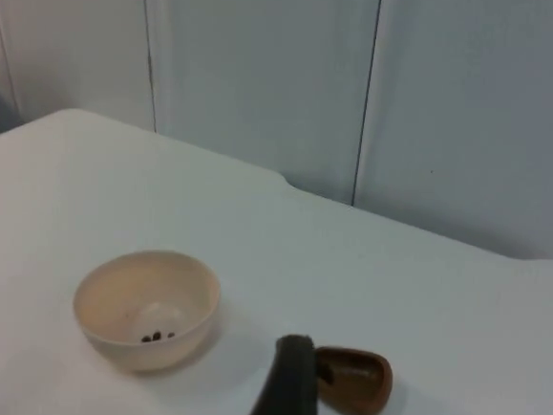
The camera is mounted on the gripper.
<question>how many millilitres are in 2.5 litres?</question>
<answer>There are 2500 millilitres in 2.5 litres.</answer>
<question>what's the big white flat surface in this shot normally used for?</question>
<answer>Putting things on to work</answer>
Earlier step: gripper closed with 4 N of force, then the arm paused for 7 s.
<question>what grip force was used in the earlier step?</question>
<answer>4 N</answer>
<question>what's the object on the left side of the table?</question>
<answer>It's a round, pale beige or pinkish bowl.</answer>
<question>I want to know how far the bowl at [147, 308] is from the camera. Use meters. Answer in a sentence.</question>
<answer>The camera sees the bowl at [147, 308] at a depth of 0.646 meters.</answer>
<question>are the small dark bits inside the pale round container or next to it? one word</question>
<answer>Inside</answer>
